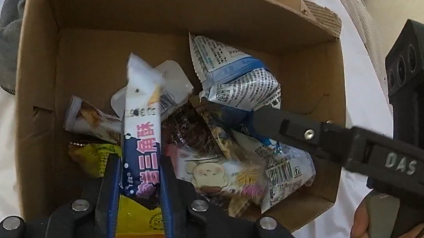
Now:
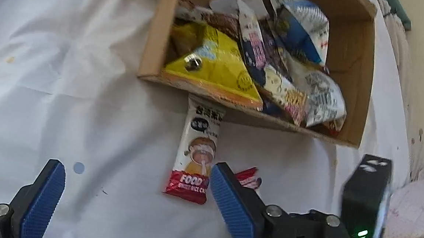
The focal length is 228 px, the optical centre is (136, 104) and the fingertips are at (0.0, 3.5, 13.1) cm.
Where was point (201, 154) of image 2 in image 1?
out of view
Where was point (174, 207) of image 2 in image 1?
out of view
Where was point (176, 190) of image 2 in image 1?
out of view
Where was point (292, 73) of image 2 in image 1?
[237, 150]
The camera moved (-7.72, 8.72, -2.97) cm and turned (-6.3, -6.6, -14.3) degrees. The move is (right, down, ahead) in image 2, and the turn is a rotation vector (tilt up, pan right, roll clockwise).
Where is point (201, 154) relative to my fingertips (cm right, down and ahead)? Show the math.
Same point in image 1: out of view, so can't triangulate
Estimated depth ≈ 20.0 cm
Right of the camera ≈ 6.0 cm
Down from the camera ≈ 4.6 cm
From the fingertips = (right, down, depth) − fingertips = (6.0, 4.6, 20.0) − (0.0, 3.5, 13.1) = (6.0, 1.1, 6.9) cm
Would closing now pinch that exact spot? no
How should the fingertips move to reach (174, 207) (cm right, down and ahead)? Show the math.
Same point in image 1: out of view, so can't triangulate
Estimated depth ≈ 19.3 cm
Right of the camera ≈ 3.5 cm
Down from the camera ≈ 9.5 cm
From the fingertips = (right, down, depth) − fingertips = (3.5, 9.5, 19.3) − (0.0, 3.5, 13.1) = (3.5, 6.0, 6.2) cm
Would closing now pinch that exact spot? no
